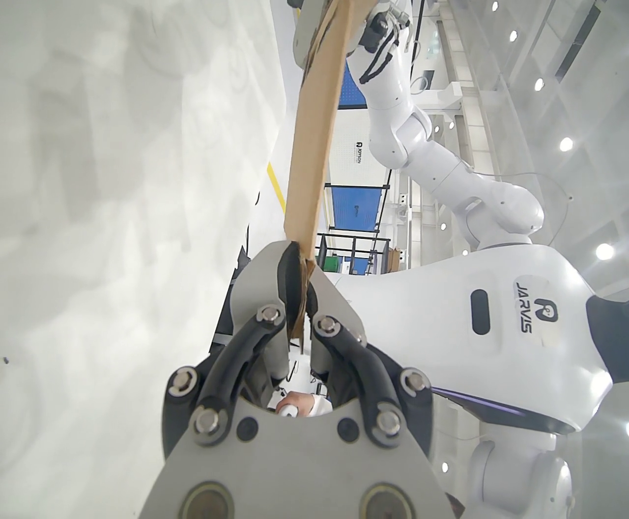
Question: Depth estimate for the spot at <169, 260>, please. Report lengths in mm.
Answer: Roughly 258 mm

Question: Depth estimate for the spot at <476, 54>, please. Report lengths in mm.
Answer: Roughly 4698 mm

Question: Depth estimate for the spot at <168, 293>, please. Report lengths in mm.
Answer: Roughly 263 mm

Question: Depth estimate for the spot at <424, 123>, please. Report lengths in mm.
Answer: Roughly 455 mm

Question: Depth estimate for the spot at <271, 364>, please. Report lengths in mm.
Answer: Roughly 90 mm

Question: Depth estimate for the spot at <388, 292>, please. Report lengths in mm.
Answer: Roughly 464 mm

